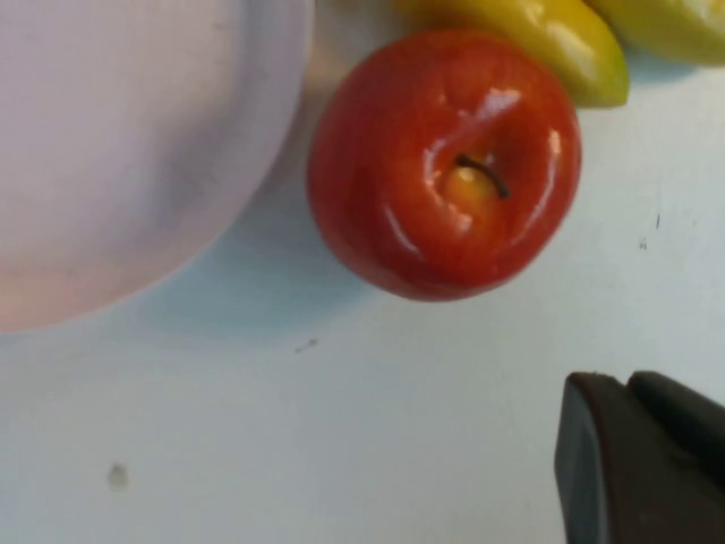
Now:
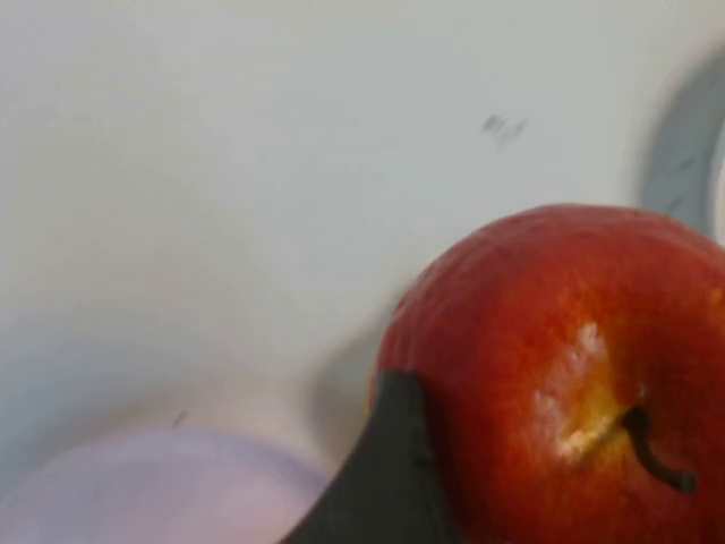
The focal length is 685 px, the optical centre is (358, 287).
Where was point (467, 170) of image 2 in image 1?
out of view
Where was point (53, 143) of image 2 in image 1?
out of view
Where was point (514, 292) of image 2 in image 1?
moved
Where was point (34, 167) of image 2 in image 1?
out of view
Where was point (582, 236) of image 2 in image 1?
moved
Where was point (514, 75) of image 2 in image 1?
out of view
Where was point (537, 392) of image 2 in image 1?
moved
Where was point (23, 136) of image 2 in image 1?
out of view
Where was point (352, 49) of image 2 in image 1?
out of view
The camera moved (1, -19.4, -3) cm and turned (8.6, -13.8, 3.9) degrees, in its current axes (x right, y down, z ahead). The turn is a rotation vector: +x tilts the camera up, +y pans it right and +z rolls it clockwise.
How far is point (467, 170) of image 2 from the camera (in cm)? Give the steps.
Same point in image 1: out of view, so can't triangulate
Estimated depth: about 28.7 cm
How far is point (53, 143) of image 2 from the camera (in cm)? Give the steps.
Same point in image 1: out of view, so can't triangulate
Estimated depth: about 28.6 cm
